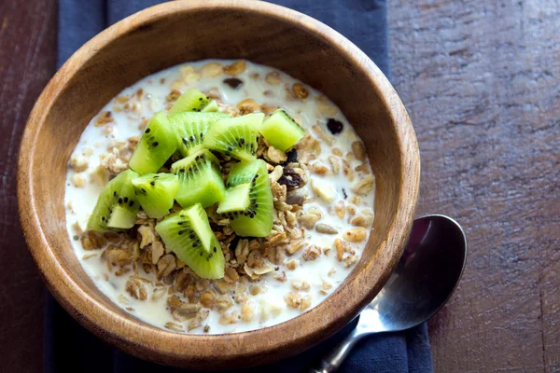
Input: Quick check: width of the kiwi slice seen at column 257, row 200? A rough figure will do.
Output: 18 millimeters
Input: Guess the length of the kiwi slice seen at column 257, row 200.
a) 28 millimeters b) 61 millimeters
Output: a
Input: So how far away from us is the kiwi slice seen at column 257, row 200 in this picture?
a) 365 millimeters b) 171 millimeters c) 80 millimeters
Output: a
